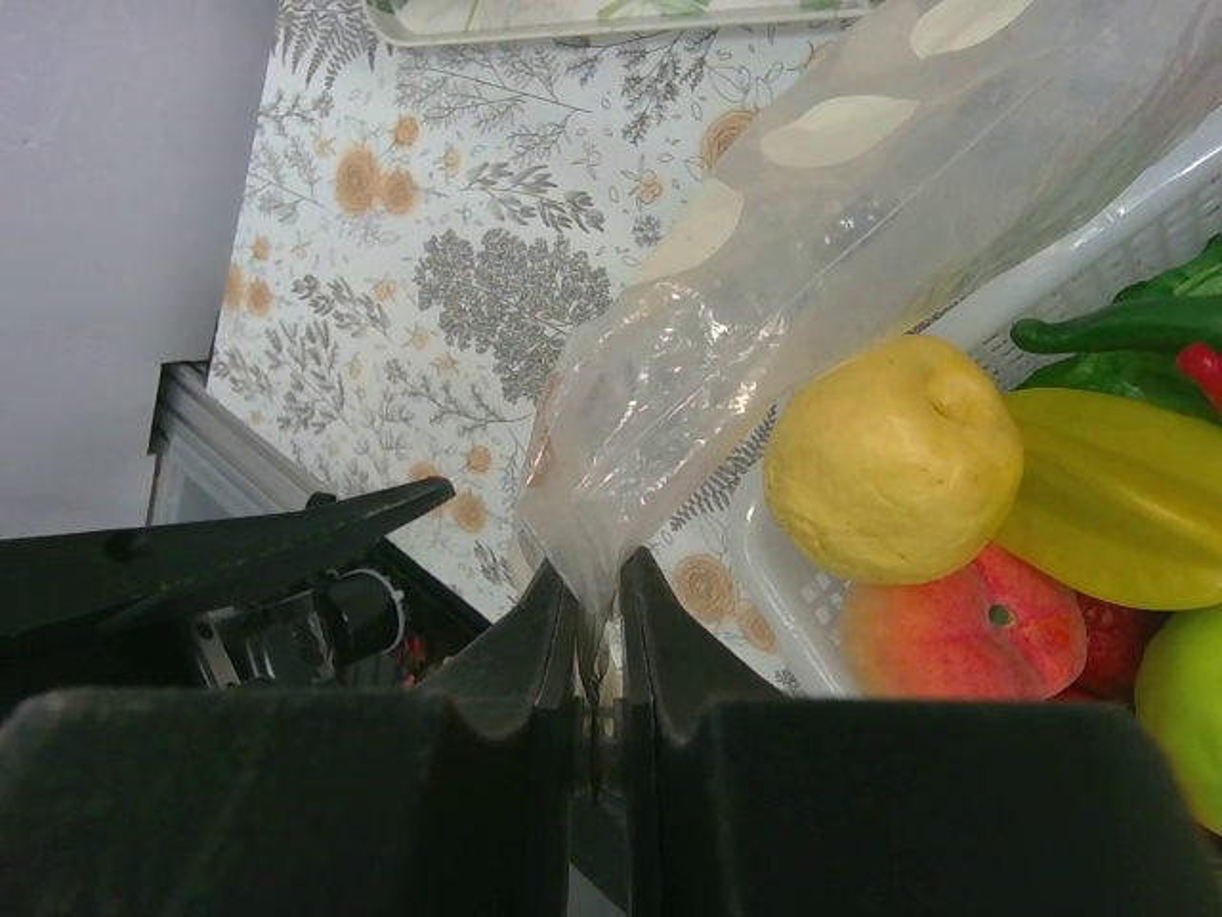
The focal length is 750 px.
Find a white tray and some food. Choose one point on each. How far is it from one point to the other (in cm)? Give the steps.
White tray: pixel (1169, 214), depth ≈ 22.4 cm
Food: pixel (892, 463), depth ≈ 19.9 cm
Difference across the image ≈ 12.0 cm
Depth difference = 22.4 − 19.9 = 2.5 cm
Straight-line distance = √(difference across the image² + depth difference²) = √(12.0² + 2.5²) = 12.3 cm
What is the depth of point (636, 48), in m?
0.40
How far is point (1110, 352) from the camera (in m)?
0.24
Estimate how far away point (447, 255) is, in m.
0.49
